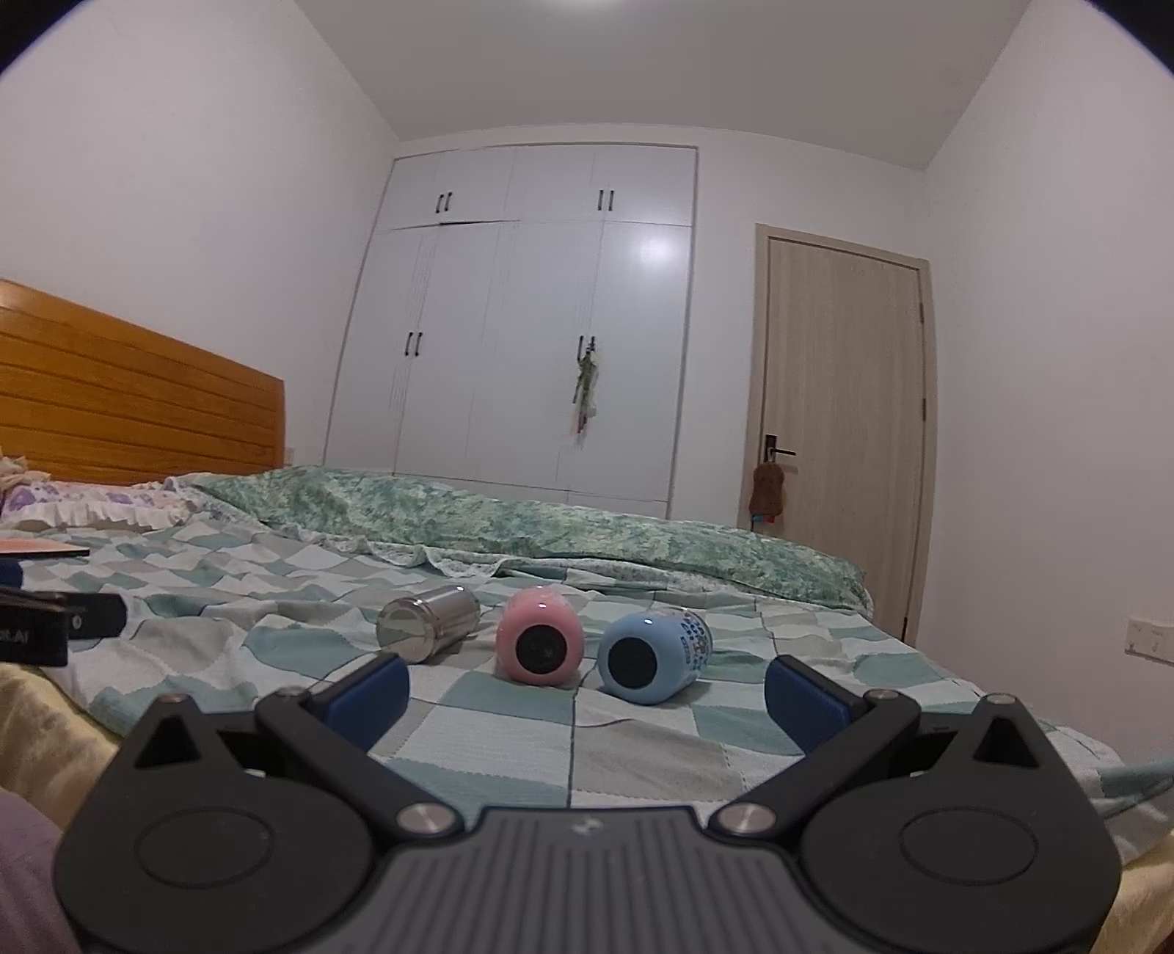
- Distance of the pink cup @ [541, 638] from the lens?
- 0.486 metres
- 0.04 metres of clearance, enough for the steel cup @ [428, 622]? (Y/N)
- N
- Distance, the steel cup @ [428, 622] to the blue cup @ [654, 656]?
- 0.218 metres
